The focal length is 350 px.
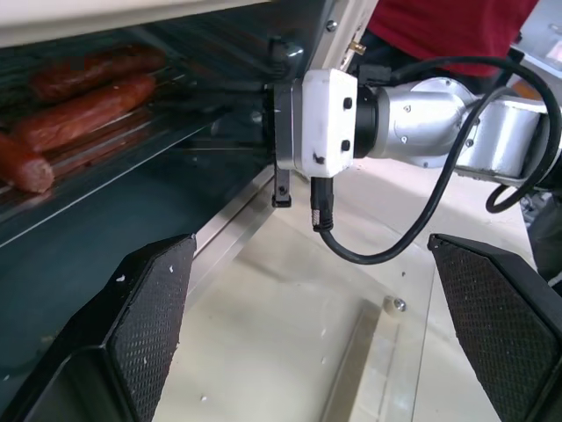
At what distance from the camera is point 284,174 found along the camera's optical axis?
0.703ft

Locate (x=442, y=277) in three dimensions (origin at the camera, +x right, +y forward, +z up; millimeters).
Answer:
(45, 95, -18)

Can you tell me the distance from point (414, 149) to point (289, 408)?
0.17m

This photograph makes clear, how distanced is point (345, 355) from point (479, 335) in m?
0.17

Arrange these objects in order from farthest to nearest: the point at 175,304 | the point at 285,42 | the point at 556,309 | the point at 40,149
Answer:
the point at 285,42, the point at 40,149, the point at 175,304, the point at 556,309

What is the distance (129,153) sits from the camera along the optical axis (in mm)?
196

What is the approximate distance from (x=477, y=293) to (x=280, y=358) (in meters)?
0.16

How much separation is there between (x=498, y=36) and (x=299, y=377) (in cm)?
91.3

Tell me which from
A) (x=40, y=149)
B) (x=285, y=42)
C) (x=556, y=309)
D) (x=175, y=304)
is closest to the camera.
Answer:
(x=556, y=309)

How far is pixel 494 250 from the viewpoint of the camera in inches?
3.15

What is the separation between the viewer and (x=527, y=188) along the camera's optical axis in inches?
8.42

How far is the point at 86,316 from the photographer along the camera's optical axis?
0.206 ft

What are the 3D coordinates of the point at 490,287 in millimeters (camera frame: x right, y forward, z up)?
(46, 74, -16)

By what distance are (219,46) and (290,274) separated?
0.593 feet

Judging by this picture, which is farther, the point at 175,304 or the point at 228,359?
the point at 228,359

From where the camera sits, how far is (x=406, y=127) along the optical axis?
21.2 cm

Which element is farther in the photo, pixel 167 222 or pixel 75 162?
pixel 167 222

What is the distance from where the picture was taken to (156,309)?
0.07 m

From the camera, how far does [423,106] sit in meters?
0.21

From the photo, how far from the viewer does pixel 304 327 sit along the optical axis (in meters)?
0.24

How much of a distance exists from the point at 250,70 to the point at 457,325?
0.748 feet

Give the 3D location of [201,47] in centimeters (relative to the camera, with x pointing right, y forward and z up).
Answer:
(-6.1, 26.2, 12.7)

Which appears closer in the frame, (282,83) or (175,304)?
(175,304)
